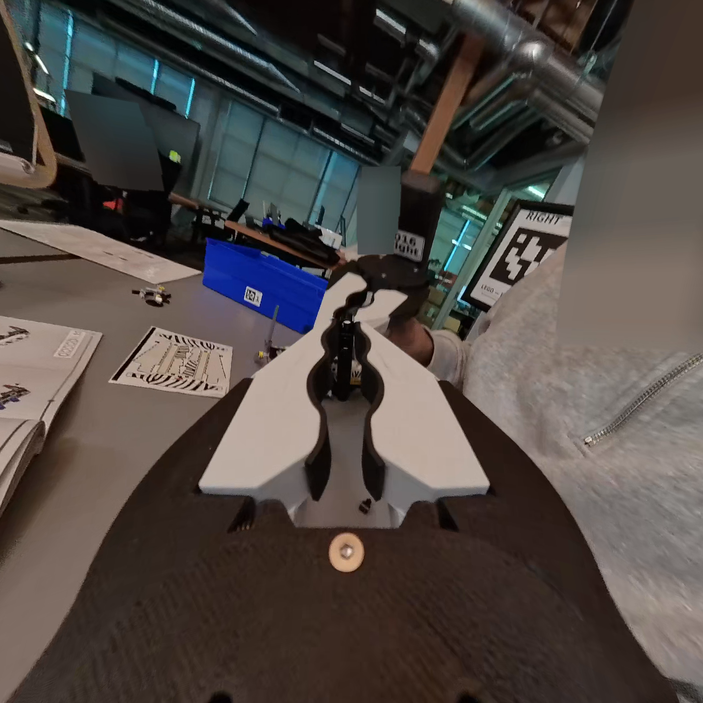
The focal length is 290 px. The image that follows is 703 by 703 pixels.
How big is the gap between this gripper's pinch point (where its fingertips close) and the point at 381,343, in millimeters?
41

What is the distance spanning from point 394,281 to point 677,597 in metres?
0.28

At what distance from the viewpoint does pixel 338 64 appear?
3832mm

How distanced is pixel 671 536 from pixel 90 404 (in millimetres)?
419

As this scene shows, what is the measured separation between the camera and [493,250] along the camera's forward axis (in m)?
0.86

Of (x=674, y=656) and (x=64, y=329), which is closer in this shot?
(x=674, y=656)

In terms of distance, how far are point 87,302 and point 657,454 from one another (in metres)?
0.60

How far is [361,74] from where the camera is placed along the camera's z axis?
3.85 meters

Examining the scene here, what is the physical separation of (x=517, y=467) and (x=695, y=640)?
19.8 cm

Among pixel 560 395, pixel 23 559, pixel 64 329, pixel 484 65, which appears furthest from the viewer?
pixel 484 65

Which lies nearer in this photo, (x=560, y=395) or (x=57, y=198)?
(x=560, y=395)

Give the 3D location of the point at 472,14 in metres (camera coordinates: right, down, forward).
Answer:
(0.846, -2.358, 2.061)

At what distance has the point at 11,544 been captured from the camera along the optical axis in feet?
0.48

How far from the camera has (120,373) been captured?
0.29 metres

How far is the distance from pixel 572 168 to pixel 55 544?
3.75 m

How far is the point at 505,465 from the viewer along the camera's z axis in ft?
0.23

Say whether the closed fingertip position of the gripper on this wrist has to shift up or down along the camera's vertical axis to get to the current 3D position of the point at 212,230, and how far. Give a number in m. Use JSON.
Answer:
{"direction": "up", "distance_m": 1.768}

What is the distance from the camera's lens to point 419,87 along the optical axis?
3520mm

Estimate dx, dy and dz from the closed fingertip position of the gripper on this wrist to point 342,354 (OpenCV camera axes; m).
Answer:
(-0.005, 0.016, -0.004)

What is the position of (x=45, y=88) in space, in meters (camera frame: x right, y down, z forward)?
(-4.631, -3.987, 4.470)

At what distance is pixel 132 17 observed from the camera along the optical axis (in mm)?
4505

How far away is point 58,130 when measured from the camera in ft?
8.78

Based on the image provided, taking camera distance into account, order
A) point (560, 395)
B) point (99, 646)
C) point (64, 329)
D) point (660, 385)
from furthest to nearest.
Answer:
point (64, 329), point (560, 395), point (660, 385), point (99, 646)

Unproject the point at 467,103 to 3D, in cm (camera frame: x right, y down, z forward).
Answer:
(103.9, -221.7, 263.6)

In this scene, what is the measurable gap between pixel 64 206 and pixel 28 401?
259.5cm

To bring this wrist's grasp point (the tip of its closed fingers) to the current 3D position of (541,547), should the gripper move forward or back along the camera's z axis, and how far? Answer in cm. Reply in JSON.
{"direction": "back", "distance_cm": 9.8}

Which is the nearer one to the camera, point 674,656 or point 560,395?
point 674,656
